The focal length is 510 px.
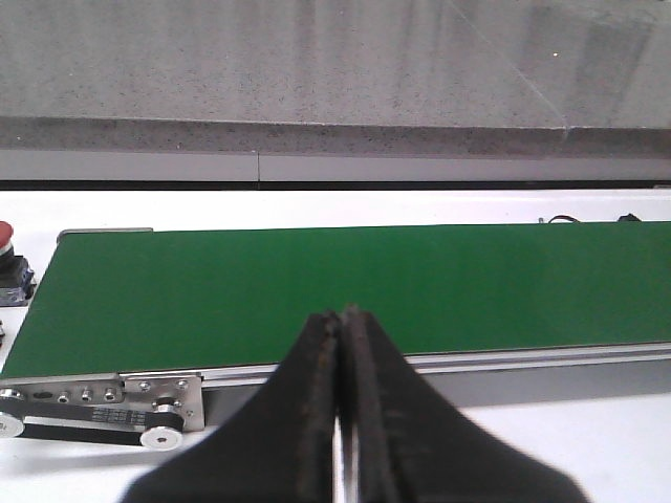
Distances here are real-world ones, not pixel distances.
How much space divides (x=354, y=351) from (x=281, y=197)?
539 mm

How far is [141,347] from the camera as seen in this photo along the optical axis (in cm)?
36.0

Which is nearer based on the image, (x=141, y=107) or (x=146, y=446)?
(x=146, y=446)

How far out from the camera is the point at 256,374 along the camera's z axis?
35.9cm

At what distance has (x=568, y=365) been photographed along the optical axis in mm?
396

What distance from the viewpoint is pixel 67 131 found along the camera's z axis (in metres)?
0.561

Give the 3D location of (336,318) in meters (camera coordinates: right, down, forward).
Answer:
(0.000, 0.020, 0.113)

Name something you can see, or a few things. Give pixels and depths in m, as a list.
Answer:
- green belt (346,284): 0.423 m
- red button (5,236): 0.433 m

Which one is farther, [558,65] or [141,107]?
[558,65]

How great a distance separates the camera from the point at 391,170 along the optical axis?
2.113 ft

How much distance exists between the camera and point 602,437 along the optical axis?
405 mm

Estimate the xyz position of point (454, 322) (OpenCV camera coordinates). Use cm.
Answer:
(9.1, 7.3, 39.7)

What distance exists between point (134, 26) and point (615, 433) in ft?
2.637

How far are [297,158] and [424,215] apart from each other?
16.7 centimetres

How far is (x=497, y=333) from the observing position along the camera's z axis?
15.40 inches

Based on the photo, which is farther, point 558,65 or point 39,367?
point 558,65

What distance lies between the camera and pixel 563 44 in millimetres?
874

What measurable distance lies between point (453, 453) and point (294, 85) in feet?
2.098
